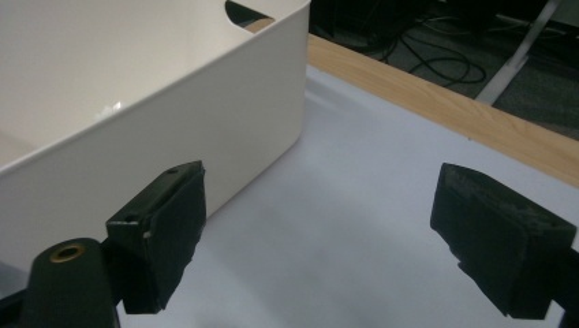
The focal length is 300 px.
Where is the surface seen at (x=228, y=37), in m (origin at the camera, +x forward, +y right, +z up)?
(0.317, -0.064, 0.135)

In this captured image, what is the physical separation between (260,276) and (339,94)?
0.23 m

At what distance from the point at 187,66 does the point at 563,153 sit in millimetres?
439

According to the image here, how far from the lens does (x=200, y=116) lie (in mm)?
177

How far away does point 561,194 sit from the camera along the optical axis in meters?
0.27

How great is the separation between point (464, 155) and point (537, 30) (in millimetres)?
1377

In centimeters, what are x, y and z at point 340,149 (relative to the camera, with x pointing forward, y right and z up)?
(31.3, 5.4, 1.5)

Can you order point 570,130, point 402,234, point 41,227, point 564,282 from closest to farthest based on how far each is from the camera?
point 564,282 → point 41,227 → point 402,234 → point 570,130

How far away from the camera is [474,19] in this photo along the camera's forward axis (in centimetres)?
148.4

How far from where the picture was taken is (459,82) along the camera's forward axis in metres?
1.36

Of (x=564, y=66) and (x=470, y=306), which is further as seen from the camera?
(x=564, y=66)

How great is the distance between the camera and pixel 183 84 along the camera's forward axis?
15.5 cm

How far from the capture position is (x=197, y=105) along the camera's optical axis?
0.559 ft

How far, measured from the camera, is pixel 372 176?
11.45 inches

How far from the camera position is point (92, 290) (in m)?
0.05

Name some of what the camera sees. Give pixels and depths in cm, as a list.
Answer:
- table (355, 226): 25.9 cm
- bare wood strip (439, 111): 37.5 cm

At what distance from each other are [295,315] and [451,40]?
5.861ft

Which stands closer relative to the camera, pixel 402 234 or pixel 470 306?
pixel 470 306
